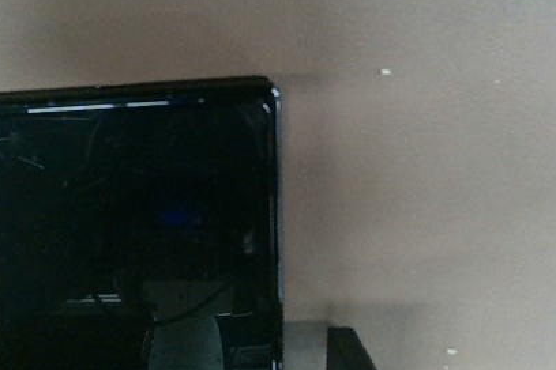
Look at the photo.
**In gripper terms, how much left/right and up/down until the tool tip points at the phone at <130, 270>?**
left: 9 mm and up: 36 mm

